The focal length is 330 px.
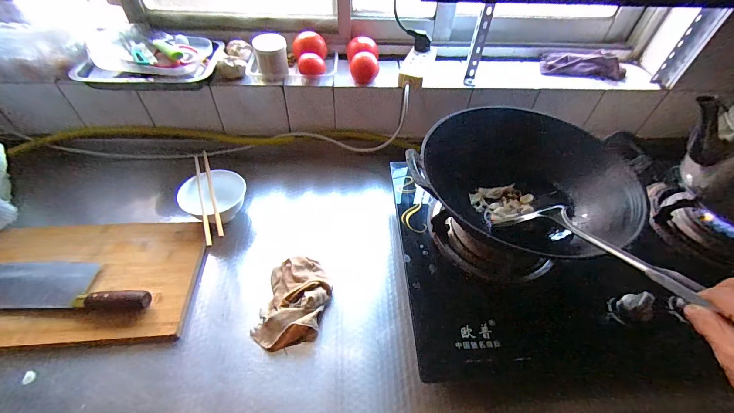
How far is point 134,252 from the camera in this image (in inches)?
22.45

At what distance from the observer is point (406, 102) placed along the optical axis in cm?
67.7

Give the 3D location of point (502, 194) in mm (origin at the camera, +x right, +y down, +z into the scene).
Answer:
(222, -19, 539)

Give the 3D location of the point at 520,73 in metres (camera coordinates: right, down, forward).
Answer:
(0.346, -0.300, 0.745)

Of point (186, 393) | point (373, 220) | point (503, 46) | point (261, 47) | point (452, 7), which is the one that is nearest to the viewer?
point (186, 393)

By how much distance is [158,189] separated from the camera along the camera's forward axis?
887 mm

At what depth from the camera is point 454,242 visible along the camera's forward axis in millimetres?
541

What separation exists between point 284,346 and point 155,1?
746 millimetres

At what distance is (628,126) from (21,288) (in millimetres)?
1230

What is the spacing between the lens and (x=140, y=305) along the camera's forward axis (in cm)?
49.1

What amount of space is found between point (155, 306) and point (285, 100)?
459 millimetres

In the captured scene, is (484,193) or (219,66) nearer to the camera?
(484,193)

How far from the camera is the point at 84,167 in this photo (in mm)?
774

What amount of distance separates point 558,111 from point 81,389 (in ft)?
3.203

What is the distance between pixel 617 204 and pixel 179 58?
769mm

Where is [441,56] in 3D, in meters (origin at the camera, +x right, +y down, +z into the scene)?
(0.169, -0.341, 0.750)

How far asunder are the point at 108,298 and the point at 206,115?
41.2cm

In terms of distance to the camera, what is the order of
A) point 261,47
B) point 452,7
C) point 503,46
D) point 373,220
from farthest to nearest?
point 373,220
point 503,46
point 452,7
point 261,47

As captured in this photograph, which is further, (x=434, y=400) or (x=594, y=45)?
(x=594, y=45)

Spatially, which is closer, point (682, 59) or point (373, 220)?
point (682, 59)

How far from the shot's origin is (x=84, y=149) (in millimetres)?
759

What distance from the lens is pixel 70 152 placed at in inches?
29.17

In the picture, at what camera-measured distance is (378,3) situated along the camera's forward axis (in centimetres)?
72.2
